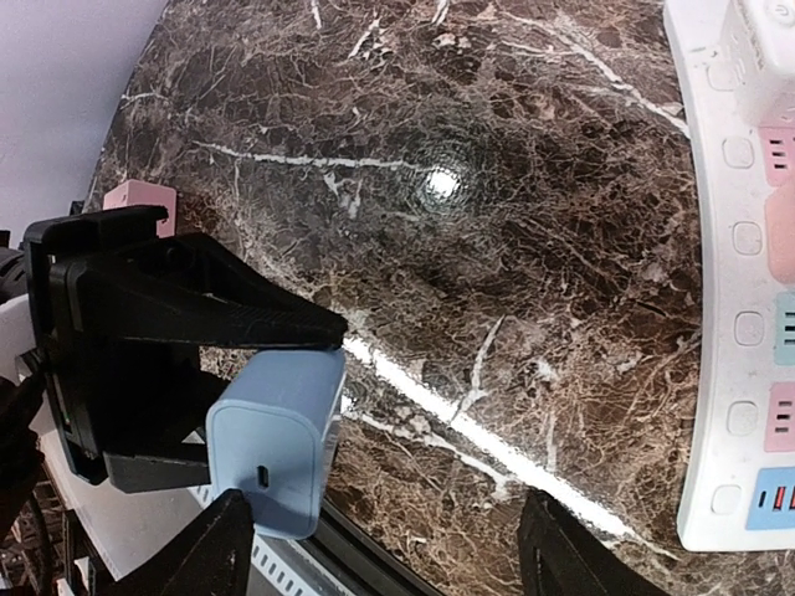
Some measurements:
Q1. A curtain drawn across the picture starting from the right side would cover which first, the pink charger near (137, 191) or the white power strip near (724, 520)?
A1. The white power strip

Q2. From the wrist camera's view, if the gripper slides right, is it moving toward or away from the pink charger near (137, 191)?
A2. Away from

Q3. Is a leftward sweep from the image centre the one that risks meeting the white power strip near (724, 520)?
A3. No

